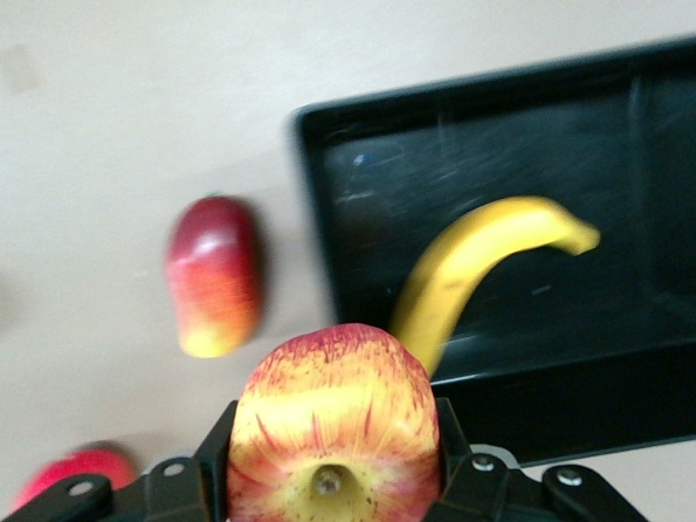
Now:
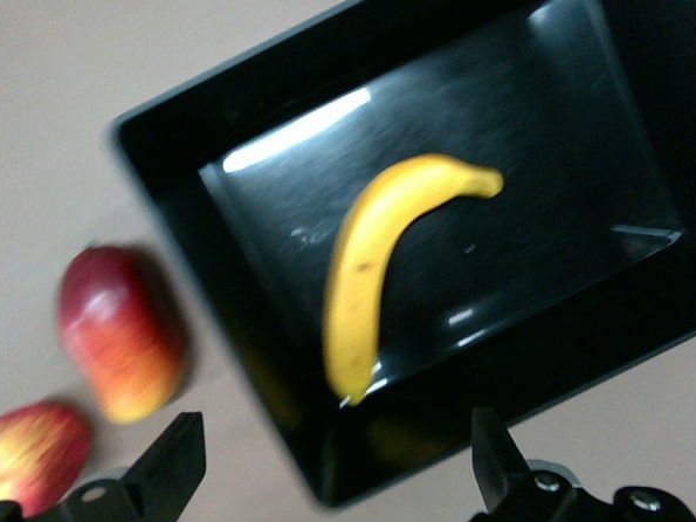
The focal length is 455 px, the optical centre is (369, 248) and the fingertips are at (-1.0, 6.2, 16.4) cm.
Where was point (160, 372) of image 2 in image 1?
[243, 325]
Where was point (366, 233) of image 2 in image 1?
[464, 256]
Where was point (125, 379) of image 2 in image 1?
[214, 323]
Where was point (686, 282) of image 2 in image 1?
out of view
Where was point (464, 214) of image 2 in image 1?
[549, 256]
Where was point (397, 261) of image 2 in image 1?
[480, 286]
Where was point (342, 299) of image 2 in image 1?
[423, 307]
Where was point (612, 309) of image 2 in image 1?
[649, 382]
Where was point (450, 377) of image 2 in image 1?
[494, 397]
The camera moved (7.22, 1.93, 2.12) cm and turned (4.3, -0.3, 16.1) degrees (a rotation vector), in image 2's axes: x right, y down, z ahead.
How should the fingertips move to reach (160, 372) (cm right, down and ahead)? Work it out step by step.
Same point in image 1: (243, 325)
Lens distortion: small
Corrected for the turn = (243, 325) rotated by (-4.3, 0.3, -16.1) degrees = (275, 392)
Parallax in x = 275 - 160 = 115 px
Pixels from centre = 275 - 369 = -94 px
Depth = (focal length × move right - pixels from centre × move ahead) / parallax = (455 × 7.22 - (-94) × 2.12) / 115 = (3285.1 - (-199.28)) / 115 = 3484.38 / 115 = 30.3 cm
Right of the camera = (x - centre x) × depth / focal length = (160 - 369) × 30.3 / 455 = -13.9 cm
Down from the camera = (y - centre y) × depth / focal length = (372 - 248) × 30.3 / 455 = 8.3 cm
From the fingertips = (right, down, depth) - fingertips = (-13.9, 8.3, 30.3) - (-1.0, 6.2, 16.4) = (-12.9, 2.1, 13.9) cm
Between the fingers? no
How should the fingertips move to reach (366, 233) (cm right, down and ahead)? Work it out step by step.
Same point in image 1: (464, 256)
Lens distortion: small
Corrected for the turn = (464, 256) rotated by (-4.3, 0.3, -16.1) degrees = (470, 263)
Parallax in x = 470 - 366 = 104 px
Pixels from centre = 470 - 369 = 101 px
Depth = (focal length × move right - pixels from centre × move ahead) / parallax = (455 × 7.22 - 101 × 2.12) / 104 = (3285.1 - 214.12) / 104 = 3070.98 / 104 = 29.5 cm
Right of the camera = (x - centre x) × depth / focal length = (366 - 369) × 29.5 / 455 = -0.2 cm
Down from the camera = (y - centre y) × depth / focal length = (233 - 248) × 29.5 / 455 = -1.0 cm
From the fingertips = (right, down, depth) - fingertips = (-0.2, -1.0, 29.5) - (-1.0, 6.2, 16.4) = (0.8, -7.2, 13.1) cm
Between the fingers? no
